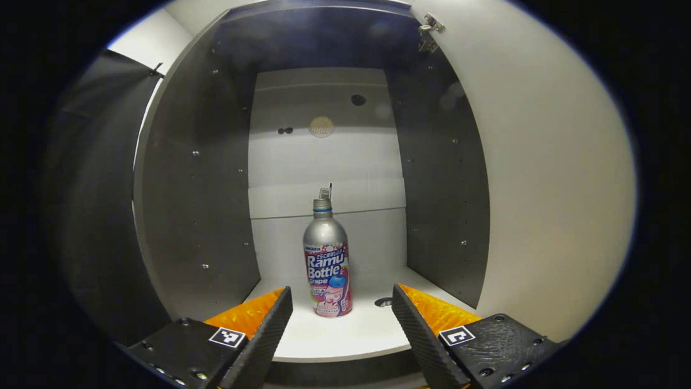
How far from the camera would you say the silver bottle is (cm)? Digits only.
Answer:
22.6
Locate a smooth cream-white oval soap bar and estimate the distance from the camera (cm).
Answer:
Smooth cream-white oval soap bar not visible
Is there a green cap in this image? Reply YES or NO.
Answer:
NO
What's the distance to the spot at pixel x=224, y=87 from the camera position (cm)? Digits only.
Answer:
24.4
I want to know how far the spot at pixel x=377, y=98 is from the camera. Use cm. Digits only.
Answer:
44.1
